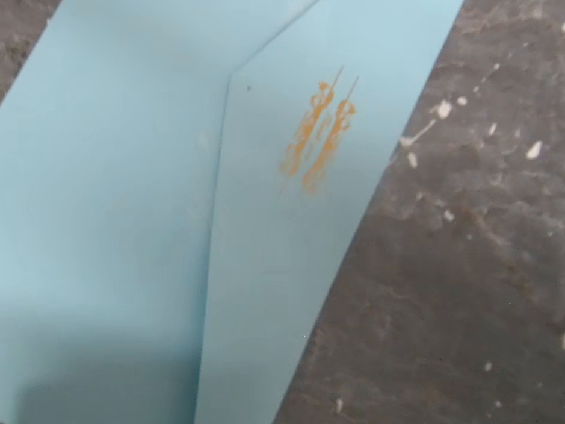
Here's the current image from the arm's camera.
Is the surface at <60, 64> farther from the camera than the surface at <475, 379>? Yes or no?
no

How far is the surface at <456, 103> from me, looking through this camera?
16.0 centimeters

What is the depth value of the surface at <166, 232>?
11.3 centimeters

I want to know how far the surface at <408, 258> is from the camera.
14.8 centimeters

